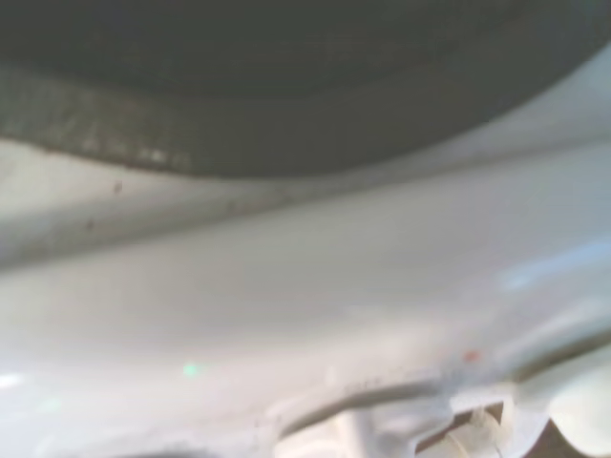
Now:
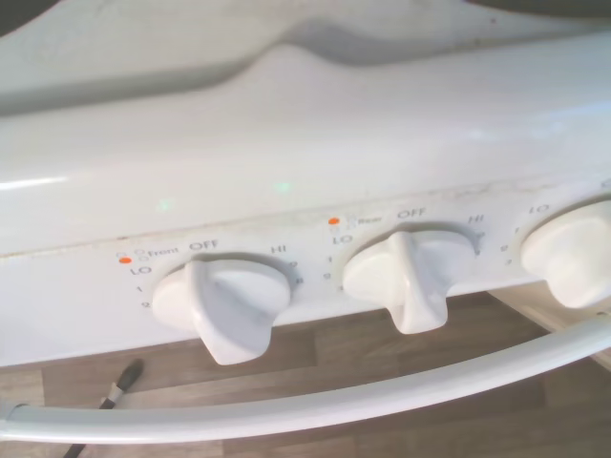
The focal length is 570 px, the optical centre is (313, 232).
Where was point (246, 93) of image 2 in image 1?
out of view
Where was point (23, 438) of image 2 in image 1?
out of view
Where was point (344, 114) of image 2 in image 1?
out of view
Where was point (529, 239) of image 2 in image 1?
[276, 442]
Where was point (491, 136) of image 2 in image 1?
[101, 392]
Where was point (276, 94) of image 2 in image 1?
out of view
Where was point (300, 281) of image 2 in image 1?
out of view
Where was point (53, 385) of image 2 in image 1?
out of view
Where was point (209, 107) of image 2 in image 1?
out of view
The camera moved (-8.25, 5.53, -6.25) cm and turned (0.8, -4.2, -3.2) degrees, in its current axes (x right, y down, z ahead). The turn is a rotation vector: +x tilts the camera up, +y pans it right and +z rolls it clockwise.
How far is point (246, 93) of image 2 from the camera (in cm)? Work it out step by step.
In image 1: out of view, so can't triangulate
Depth ≈ 15.8 cm
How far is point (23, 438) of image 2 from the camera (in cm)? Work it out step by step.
In image 1: out of view, so can't triangulate
Depth ≈ 29.8 cm
